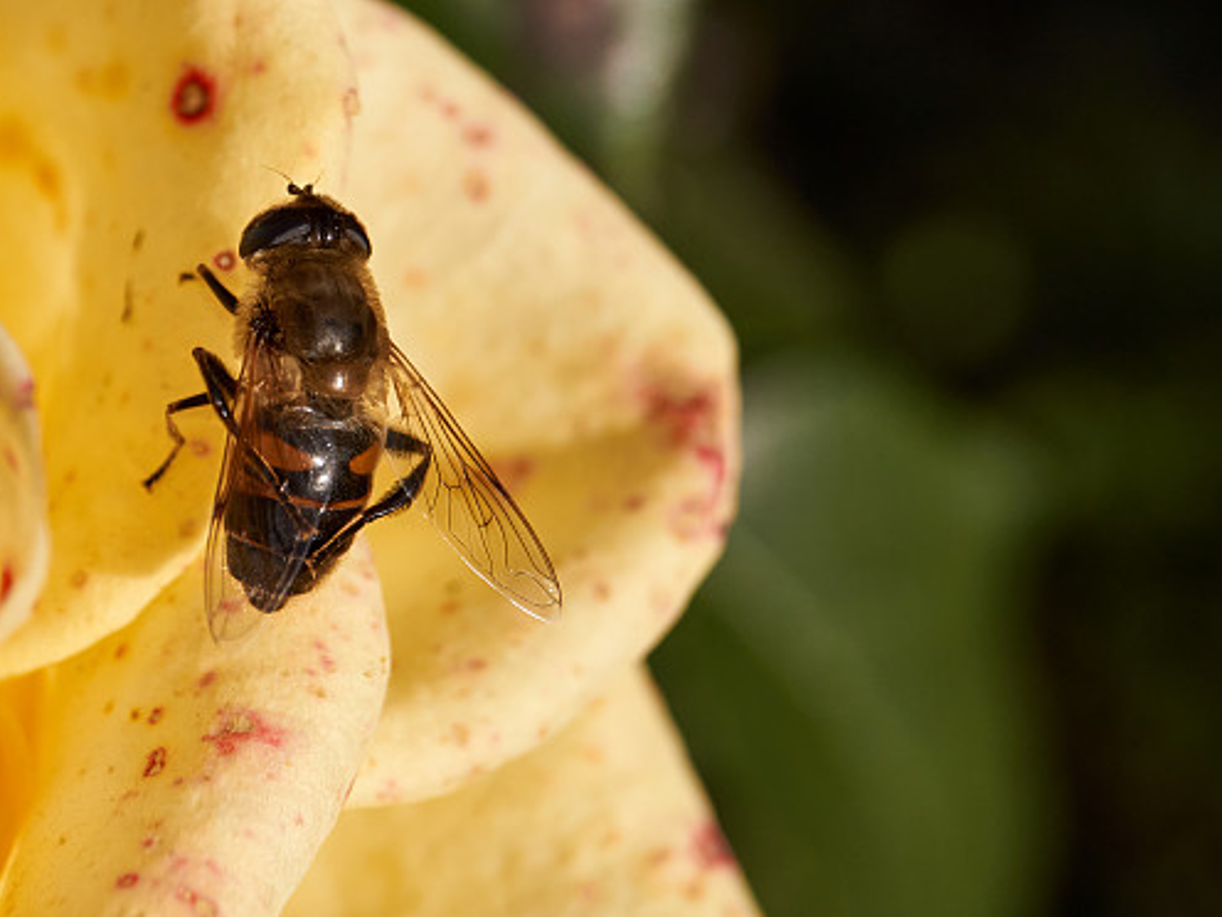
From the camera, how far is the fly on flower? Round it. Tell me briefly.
Maybe 10cm.
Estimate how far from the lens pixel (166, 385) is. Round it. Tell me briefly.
The depth is 8cm.
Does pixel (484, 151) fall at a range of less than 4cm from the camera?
No.
